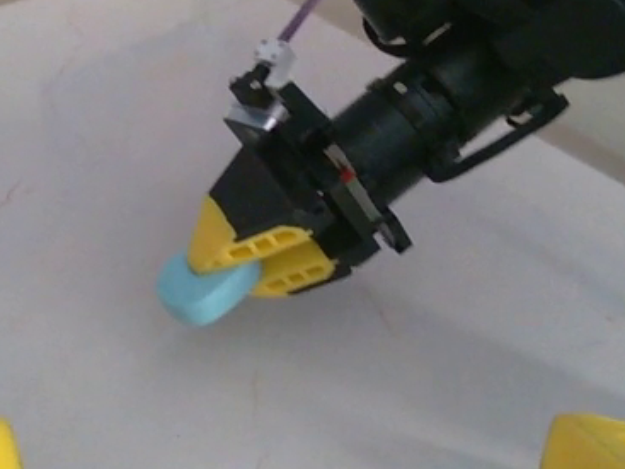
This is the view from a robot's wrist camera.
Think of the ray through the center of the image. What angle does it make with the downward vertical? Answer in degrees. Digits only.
47

